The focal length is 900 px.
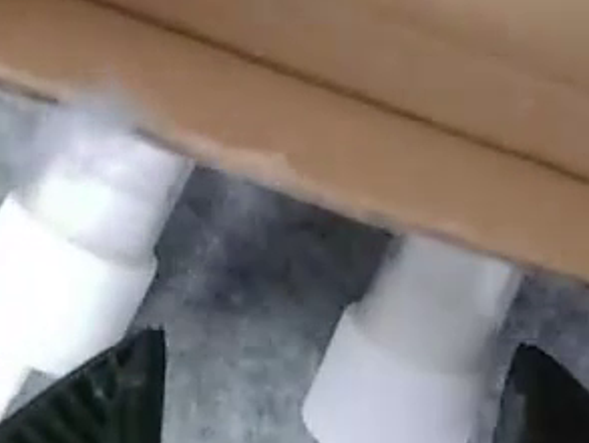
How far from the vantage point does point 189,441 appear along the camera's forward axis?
5.54 inches

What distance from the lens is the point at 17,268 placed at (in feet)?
0.386

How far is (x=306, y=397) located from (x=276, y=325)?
0.012 meters

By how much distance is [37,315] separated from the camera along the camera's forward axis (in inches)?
4.66

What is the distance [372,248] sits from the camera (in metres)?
0.132

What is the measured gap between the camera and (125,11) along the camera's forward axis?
12.6cm

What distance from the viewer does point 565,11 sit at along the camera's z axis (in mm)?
126

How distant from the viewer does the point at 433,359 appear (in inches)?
4.88

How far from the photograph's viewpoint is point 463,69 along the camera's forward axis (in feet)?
0.422

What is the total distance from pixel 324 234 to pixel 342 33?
0.029 metres

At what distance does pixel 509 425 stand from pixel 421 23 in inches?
2.18

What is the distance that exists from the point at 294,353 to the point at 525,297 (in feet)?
0.116

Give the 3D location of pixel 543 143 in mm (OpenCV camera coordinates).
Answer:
(36, -11, 131)

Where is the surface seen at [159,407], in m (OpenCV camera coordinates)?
(-0.019, 0.026, 0.126)
